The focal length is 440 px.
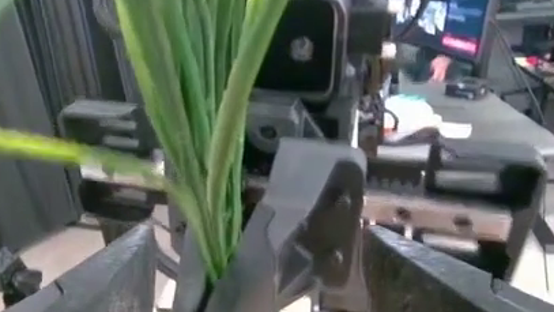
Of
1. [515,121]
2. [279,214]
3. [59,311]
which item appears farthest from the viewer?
[515,121]

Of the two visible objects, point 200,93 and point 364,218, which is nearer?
point 200,93

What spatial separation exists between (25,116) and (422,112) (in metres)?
2.278

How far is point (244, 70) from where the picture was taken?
10.3cm

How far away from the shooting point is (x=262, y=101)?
7.33 inches

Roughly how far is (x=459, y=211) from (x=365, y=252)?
0.255 ft

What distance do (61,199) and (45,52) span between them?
3.183 ft

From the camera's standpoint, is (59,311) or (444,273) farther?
(444,273)

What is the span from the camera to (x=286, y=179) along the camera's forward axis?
14.9 cm

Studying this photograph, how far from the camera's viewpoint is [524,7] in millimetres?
3531

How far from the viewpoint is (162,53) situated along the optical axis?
0.099 m

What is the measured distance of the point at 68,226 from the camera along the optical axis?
2.896 metres

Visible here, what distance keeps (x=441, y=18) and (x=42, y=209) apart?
8.431ft

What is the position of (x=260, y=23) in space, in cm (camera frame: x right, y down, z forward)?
(-0.4, -3.0, 10.1)

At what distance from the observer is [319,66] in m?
0.177

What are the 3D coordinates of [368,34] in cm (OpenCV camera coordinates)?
(3.5, -4.7, 17.7)

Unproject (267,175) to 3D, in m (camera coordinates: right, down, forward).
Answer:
(-0.004, 0.008, 0.180)

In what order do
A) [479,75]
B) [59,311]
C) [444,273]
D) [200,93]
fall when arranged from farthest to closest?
[479,75] > [200,93] > [444,273] > [59,311]

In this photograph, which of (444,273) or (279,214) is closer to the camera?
(444,273)

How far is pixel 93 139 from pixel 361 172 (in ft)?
0.385

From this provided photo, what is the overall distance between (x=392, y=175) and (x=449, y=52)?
107.0 cm

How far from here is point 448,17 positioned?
3.728 ft

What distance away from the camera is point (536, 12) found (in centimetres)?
343.7
